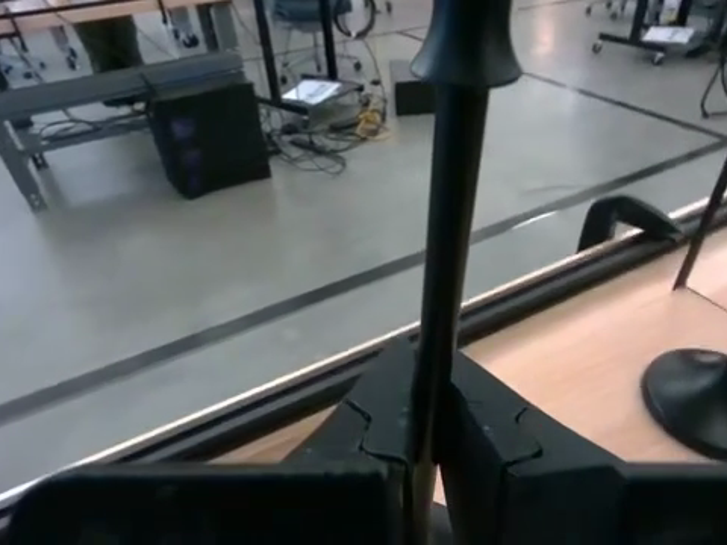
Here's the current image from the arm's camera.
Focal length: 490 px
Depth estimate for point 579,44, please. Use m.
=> 4.0 meters
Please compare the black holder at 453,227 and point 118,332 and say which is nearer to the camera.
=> the black holder at 453,227
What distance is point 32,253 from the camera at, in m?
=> 2.2 meters
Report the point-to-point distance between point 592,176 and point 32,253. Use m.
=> 2.6 meters
